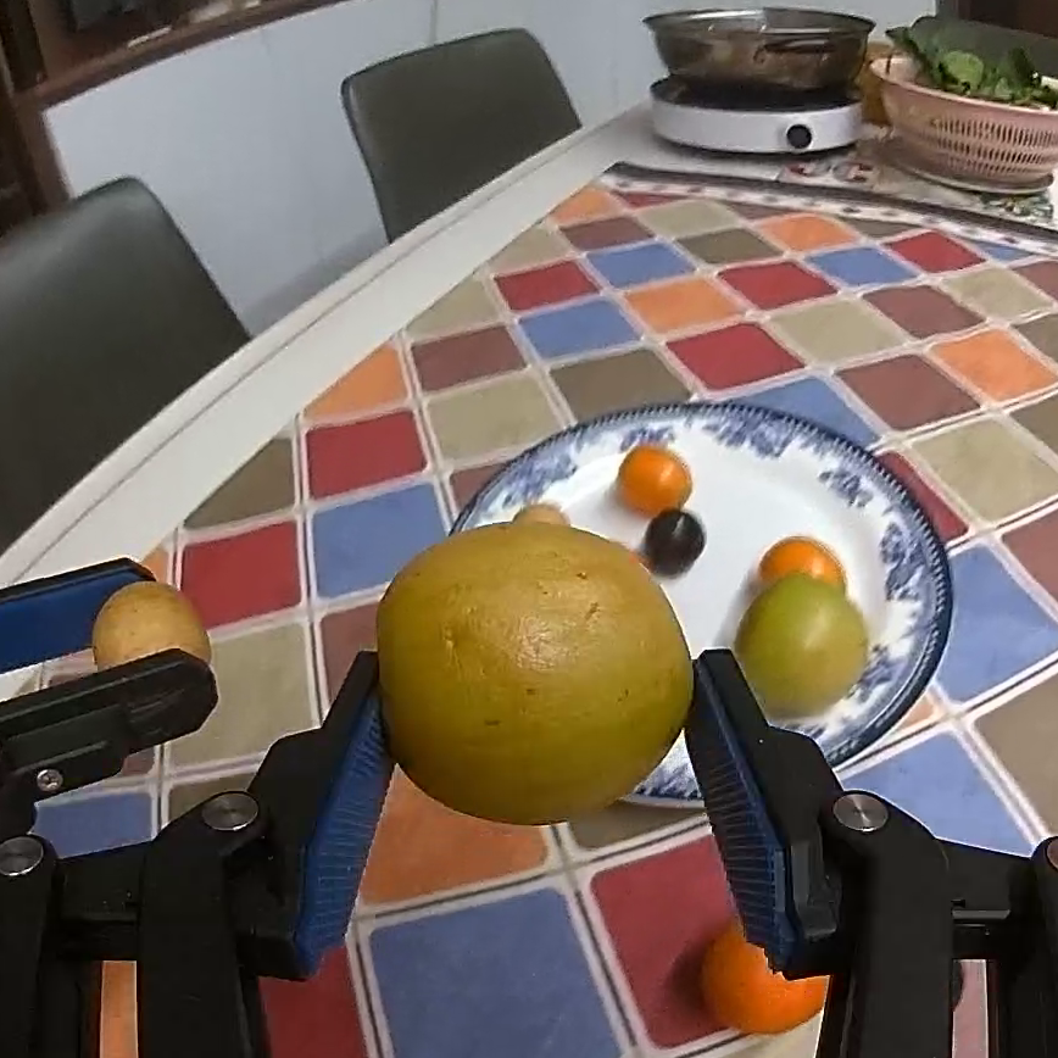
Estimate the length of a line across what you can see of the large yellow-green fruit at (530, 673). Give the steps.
Real span ≈ 4.5 cm
Edges: (480, 528), (580, 817)
Span in the image = √((580 - 480)² + (817 - 528)²) = 306 px
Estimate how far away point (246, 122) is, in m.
1.00
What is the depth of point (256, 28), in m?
0.96
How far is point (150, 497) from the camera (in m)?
0.42
